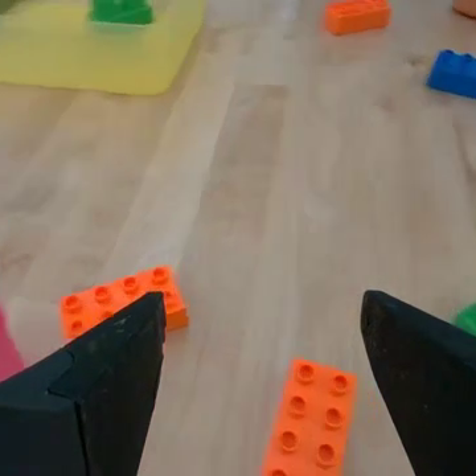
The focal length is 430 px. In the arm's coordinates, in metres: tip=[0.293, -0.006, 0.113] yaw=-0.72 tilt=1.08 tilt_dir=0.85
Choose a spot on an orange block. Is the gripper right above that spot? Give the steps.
Orange block: at (306, 448)
Where the gripper would land: (246, 455)
Error right in the picture ≈ 0.025 m
Error up in the picture ≈ -0.003 m
Picture right, in the arm's axes = (cos(yaw), sin(yaw)) = (cos(-0.72), sin(-0.72)) = (0.752, -0.659)
Picture up, in the arm's axes = (-sin(yaw), cos(yaw)) = (0.659, 0.752)
Move = error right * picture right + error up * picture up = 0.025 * (0.752, -0.659) + (-0.003) * (0.659, 0.752) = (0.017, -0.019) m
New position = tip + move = (0.293, -0.006) + (0.017, -0.019) = (0.310, -0.025) m
Distance to move = sqrt(0.017^2 + (-0.019)^2) = 0.025 m
Lined up (within 0.02 m)? 0.025 >= 0.02, so no
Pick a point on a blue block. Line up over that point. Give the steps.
Blue block: at (467, 77)
Where the gripper would land: (246, 455)
Error right in the picture ≈ 0.196 m
Error up in the picture ≈ 0.284 m
Picture right, in the arm's axes = (cos(yaw), sin(yaw)) = (cos(-0.72), sin(-0.72)) = (0.752, -0.659)
Picture up, in the arm's axes = (-sin(yaw), cos(yaw)) = (0.659, 0.752)
Move = error right * picture right + error up * picture up = 0.196 * (0.752, -0.659) + 0.284 * (0.659, 0.752) = (0.335, 0.084) m
New position = tip + move = (0.293, -0.006) + (0.335, 0.084) = (0.628, 0.078) m
Distance to move = sqrt(0.335^2 + 0.084^2) = 0.345 m
Already lined up (within 0.02 m)? 0.345 >= 0.02, so no
